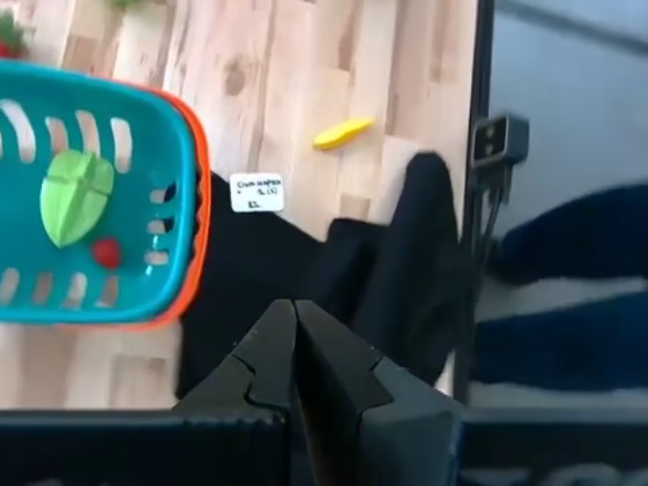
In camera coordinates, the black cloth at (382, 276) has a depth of 39 centimetres.
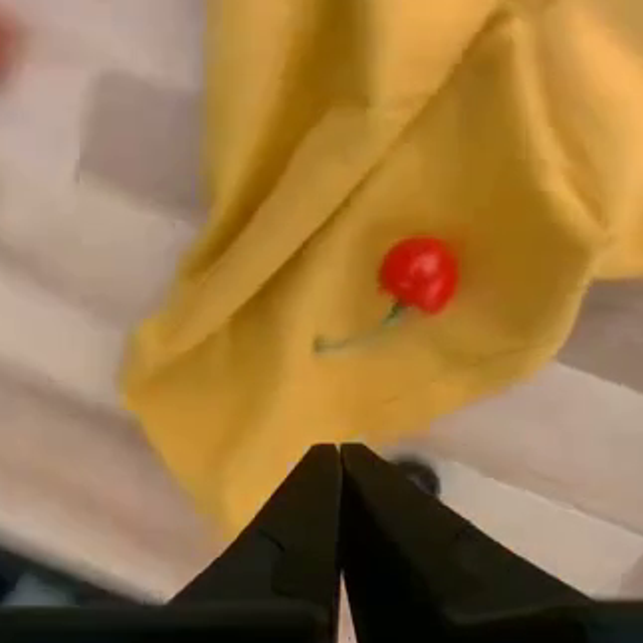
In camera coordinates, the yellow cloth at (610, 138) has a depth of 19 centimetres.
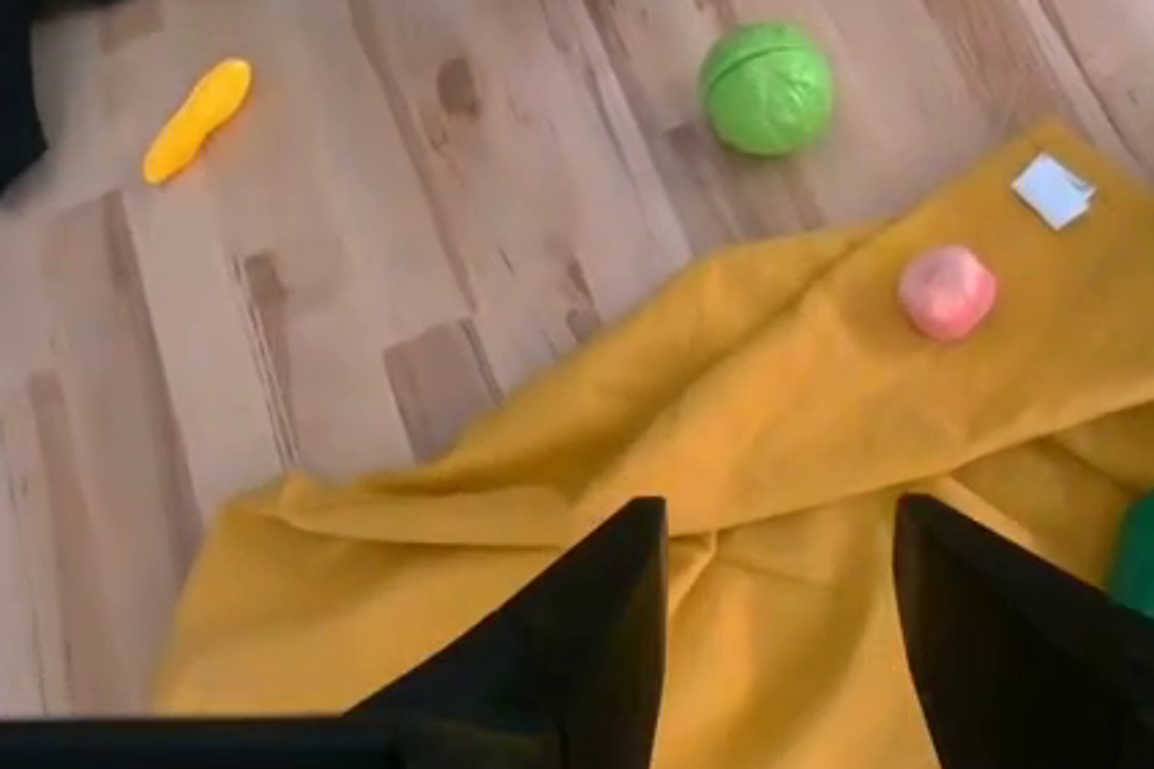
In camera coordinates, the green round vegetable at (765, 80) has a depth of 33 centimetres.
